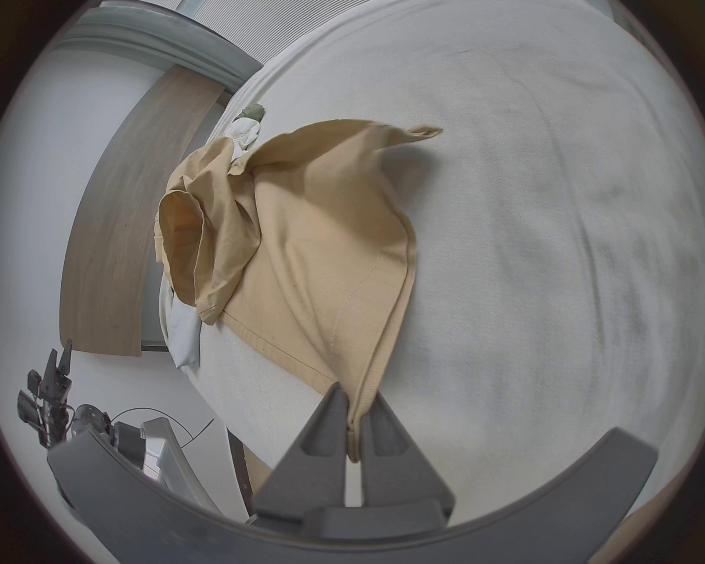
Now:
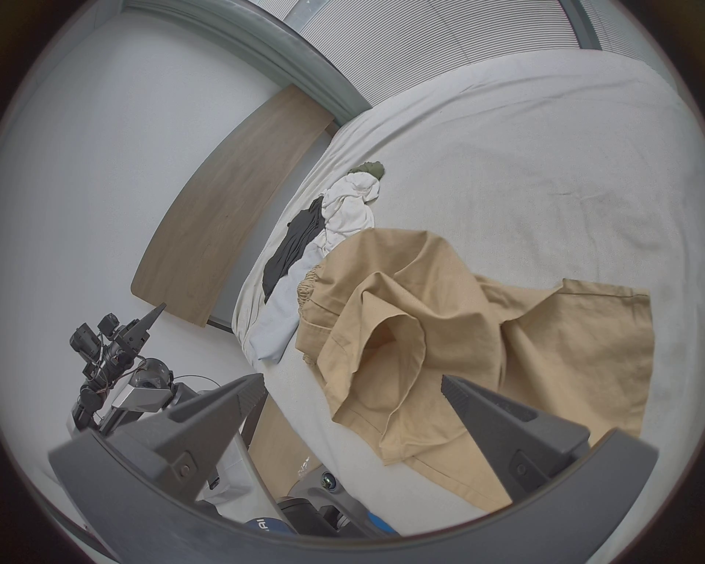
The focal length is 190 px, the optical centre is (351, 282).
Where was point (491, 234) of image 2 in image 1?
[378, 111]
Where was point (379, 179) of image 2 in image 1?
[259, 120]
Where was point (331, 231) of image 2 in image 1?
hidden
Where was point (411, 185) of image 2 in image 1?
[288, 110]
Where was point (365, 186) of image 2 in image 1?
[242, 131]
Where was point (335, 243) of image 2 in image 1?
hidden
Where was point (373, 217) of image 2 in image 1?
hidden
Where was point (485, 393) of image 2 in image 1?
on the gripper
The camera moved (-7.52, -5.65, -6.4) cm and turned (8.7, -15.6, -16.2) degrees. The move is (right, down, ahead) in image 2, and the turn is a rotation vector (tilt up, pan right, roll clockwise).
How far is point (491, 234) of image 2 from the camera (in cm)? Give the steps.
Match in image 1: (378, 111)
Lens distortion: too large to triangulate
Depth by eye ~ 20.6 cm
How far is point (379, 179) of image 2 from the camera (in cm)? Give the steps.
Match in image 1: (259, 120)
Lens distortion: too large to triangulate
Depth by eye ~ 44.5 cm
